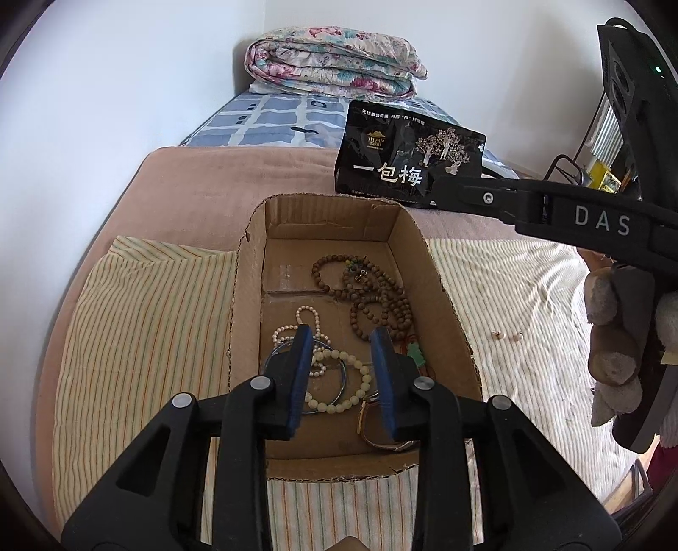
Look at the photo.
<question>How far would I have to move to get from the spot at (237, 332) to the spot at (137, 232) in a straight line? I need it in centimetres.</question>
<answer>25.7 cm.</answer>
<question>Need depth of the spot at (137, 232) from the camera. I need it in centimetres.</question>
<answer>28.3 cm.</answer>
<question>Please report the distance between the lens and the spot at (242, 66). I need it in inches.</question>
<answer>32.4 in.</answer>
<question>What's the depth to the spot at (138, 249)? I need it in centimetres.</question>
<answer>26.2 cm.</answer>
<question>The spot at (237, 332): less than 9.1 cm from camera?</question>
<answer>No.</answer>
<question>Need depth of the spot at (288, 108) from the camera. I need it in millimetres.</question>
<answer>730 mm.</answer>
